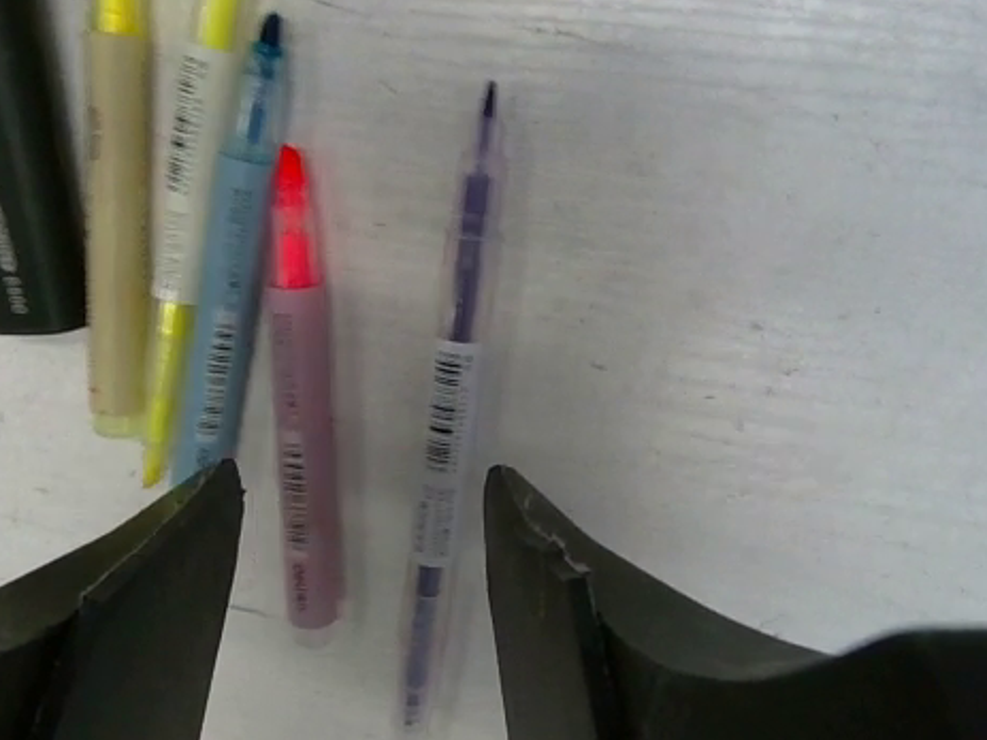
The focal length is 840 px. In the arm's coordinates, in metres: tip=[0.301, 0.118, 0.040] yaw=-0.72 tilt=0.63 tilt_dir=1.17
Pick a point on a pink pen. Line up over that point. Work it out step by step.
Pink pen: at (299, 404)
Going straight down, the gripper lands at: (394, 438)
Error right in the image ≈ -0.016 m
Error up in the image ≈ 0.010 m
Image right, in the arm's axes = (cos(yaw), sin(yaw)) = (cos(-0.72), sin(-0.72)) = (0.752, -0.659)
Image up, in the arm's axes = (-sin(yaw), cos(yaw)) = (0.659, 0.752)
Move = error right · image right + error up · image up = -0.016 · (0.752, -0.659) + 0.010 · (0.659, 0.752) = (-0.005, 0.018) m
Target = tip + move = (0.301, 0.118) + (-0.005, 0.018) = (0.296, 0.136) m
Length of the move = √((-0.005)² + 0.018²) = 0.019 m
Lined up to begin with (within 0.02 m)? 0.019 < 0.02, so yes
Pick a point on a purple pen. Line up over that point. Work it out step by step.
Purple pen: at (448, 446)
Going straight down, the gripper lands at: (394, 438)
Error right in the image ≈ 0.013 m
Error up in the image ≈ 0.002 m
Image right, in the arm's axes = (cos(yaw), sin(yaw)) = (cos(-0.72), sin(-0.72)) = (0.752, -0.659)
Image up, in the arm's axes = (-sin(yaw), cos(yaw)) = (0.659, 0.752)
Move = error right · image right + error up · image up = 0.013 · (0.752, -0.659) + 0.002 · (0.659, 0.752) = (0.011, -0.007) m
Target = tip + move = (0.301, 0.118) + (0.011, -0.007) = (0.312, 0.111) m
Length of the move = √(0.011² + (-0.007)²) = 0.013 m
Lined up to begin with (within 0.02 m)? 0.013 < 0.02, so yes
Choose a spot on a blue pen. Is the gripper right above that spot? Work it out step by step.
Blue pen: at (235, 254)
Going straight down, the gripper lands at: (394, 438)
Error right in the image ≈ -0.028 m
Error up in the image ≈ 0.038 m
Image right, in the arm's axes = (cos(yaw), sin(yaw)) = (cos(-0.72), sin(-0.72)) = (0.752, -0.659)
Image up, in the arm's axes = (-sin(yaw), cos(yaw)) = (0.659, 0.752)
Move = error right · image right + error up · image up = -0.028 · (0.752, -0.659) + 0.038 · (0.659, 0.752) = (0.004, 0.047) m
Target = tip + move = (0.301, 0.118) + (0.004, 0.047) = (0.305, 0.165) m
Length of the move = √(0.004² + 0.047²) = 0.047 m
Lined up (within 0.02 m)? 0.047 ≥ 0.02, so no
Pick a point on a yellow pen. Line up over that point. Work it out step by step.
Yellow pen: at (118, 190)
Going straight down, the gripper lands at: (394, 438)
Error right in the image ≈ -0.051 m
Error up in the image ≈ 0.049 m
Image right, in the arm's axes = (cos(yaw), sin(yaw)) = (cos(-0.72), sin(-0.72)) = (0.752, -0.659)
Image up, in the arm's axes = (-sin(yaw), cos(yaw)) = (0.659, 0.752)
Move = error right · image right + error up · image up = -0.051 · (0.752, -0.659) + 0.049 · (0.659, 0.752) = (-0.006, 0.070) m
Target = tip + move = (0.301, 0.118) + (-0.006, 0.070) = (0.295, 0.188) m
Length of the move = √((-0.006)² + 0.070²) = 0.070 m
Lined up to begin with (within 0.02 m)? 0.070 ≥ 0.02, so no
